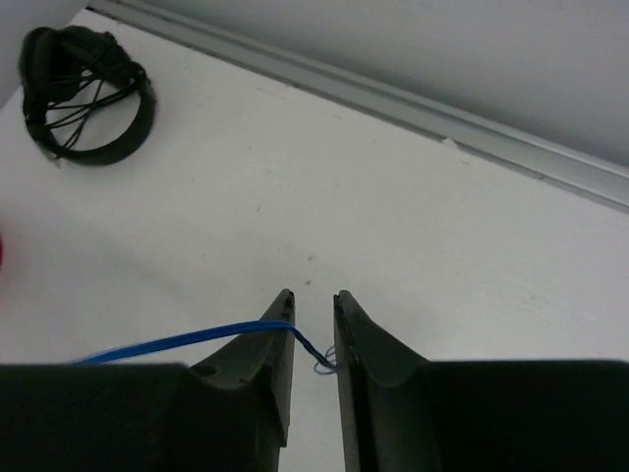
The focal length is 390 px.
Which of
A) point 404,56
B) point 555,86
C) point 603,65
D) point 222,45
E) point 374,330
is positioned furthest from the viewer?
point 222,45

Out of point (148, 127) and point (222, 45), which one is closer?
point (148, 127)

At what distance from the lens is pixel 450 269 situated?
388 mm

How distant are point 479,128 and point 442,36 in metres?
0.110

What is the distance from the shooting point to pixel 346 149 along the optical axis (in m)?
0.451

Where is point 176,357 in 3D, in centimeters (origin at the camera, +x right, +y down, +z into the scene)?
(-15.5, 12.9, 41.7)

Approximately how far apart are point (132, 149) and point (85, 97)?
0.123m

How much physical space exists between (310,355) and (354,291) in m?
0.078

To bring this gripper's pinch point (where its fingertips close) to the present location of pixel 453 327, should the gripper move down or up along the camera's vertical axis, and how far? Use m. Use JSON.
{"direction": "down", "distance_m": 0.063}

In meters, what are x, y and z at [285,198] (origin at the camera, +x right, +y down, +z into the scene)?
(-0.039, -0.047, 0.447)

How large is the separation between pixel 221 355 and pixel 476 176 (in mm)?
389

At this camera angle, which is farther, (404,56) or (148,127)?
(148,127)

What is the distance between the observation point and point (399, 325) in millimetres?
381

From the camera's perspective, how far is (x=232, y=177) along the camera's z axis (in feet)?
1.541

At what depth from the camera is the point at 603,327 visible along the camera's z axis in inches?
13.65

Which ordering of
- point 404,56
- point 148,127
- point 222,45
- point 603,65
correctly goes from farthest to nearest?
1. point 222,45
2. point 148,127
3. point 404,56
4. point 603,65

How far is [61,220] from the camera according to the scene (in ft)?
1.640

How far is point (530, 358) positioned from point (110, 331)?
44.1cm

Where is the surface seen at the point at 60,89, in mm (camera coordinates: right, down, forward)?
(-341, -196, 503)

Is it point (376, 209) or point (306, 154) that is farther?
point (306, 154)

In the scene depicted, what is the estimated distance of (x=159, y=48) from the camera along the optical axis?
56.0cm

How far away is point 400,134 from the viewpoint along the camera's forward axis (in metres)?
0.445

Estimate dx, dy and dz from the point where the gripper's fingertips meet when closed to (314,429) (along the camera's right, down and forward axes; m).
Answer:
(-0.003, 0.159, 0.218)

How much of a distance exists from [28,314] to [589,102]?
26.13 inches

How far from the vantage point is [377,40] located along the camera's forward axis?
0.450m

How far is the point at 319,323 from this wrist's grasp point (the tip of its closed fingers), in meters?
0.256

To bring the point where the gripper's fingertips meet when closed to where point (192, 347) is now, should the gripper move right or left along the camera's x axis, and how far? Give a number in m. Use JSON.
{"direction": "left", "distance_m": 0.135}
